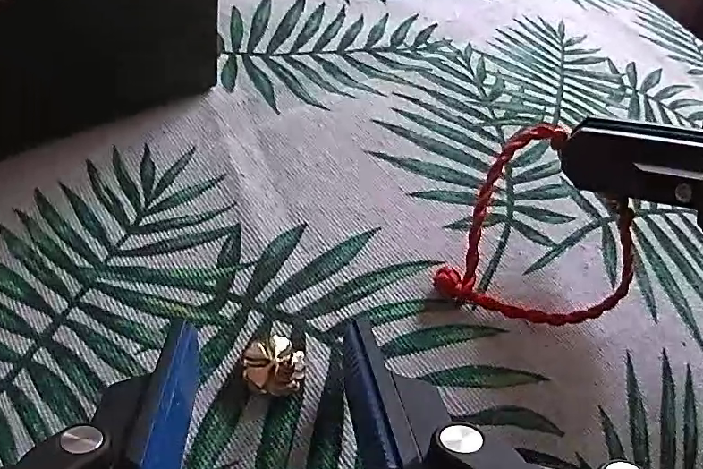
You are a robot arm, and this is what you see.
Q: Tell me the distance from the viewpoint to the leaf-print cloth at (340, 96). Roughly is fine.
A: The camera is 20 centimeters from the leaf-print cloth at (340, 96).
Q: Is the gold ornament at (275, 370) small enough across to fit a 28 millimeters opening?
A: Yes.
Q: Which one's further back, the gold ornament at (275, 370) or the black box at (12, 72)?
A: The black box is further.
